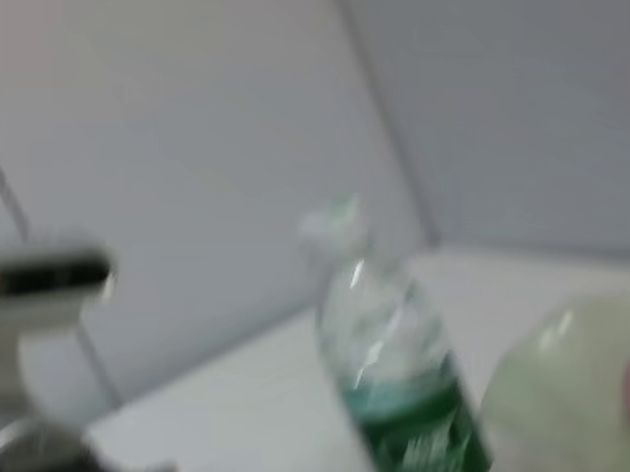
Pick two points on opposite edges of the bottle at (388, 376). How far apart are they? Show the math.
Real size ≈ 5.4 cm
Opposite edges: (342, 395), (451, 351)
Size in the image = √((451 − 342)² + (395 − 351)²) = 118 px
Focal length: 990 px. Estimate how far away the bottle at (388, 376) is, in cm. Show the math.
Distance from the camera = focal length × real size / size in the image = 990 × 5.4 / 118 = 45.3 cm
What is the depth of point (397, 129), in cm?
92.0
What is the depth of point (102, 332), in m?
0.894
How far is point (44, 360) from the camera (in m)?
0.888
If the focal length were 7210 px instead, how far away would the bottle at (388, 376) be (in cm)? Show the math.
Distance from the camera = focal length × real size / size in the image = 7210 × 5.4 / 118 = 329.9 cm
